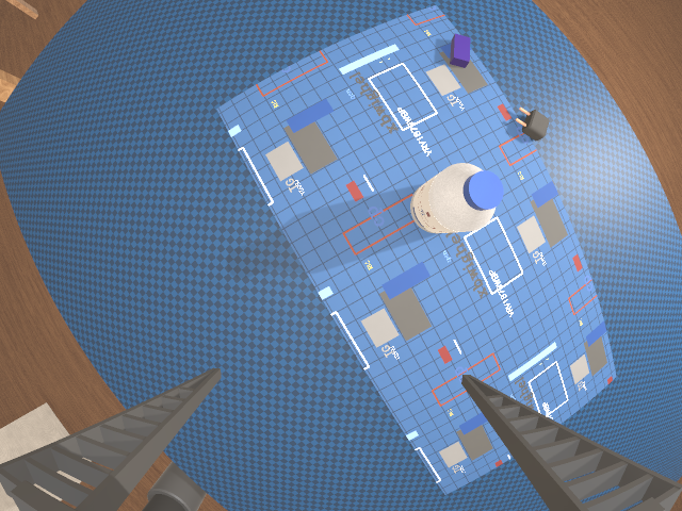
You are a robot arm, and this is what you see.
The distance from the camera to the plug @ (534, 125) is 34.5 cm.
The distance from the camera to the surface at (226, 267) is 38.7 cm.
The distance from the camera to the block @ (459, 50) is 34.8 cm.
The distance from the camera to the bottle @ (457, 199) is 25.2 cm.
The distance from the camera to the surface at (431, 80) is 36.9 cm.
